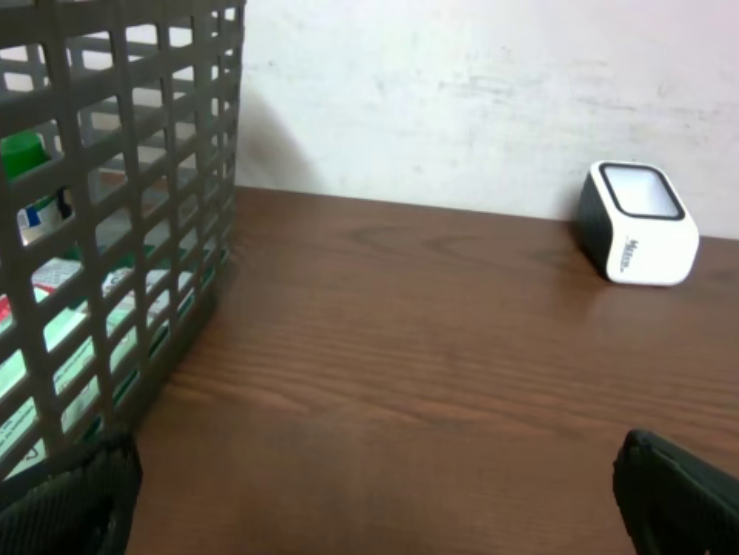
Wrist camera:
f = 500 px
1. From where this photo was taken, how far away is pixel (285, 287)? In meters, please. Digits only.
0.438
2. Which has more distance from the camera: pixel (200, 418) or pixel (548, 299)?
pixel (548, 299)
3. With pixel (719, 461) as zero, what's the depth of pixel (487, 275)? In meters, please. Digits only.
0.173
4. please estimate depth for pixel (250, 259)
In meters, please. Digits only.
0.474
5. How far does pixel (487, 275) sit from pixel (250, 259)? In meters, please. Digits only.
0.227
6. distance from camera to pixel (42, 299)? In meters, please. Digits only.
0.179
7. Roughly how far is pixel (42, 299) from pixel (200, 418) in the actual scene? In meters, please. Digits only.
0.152
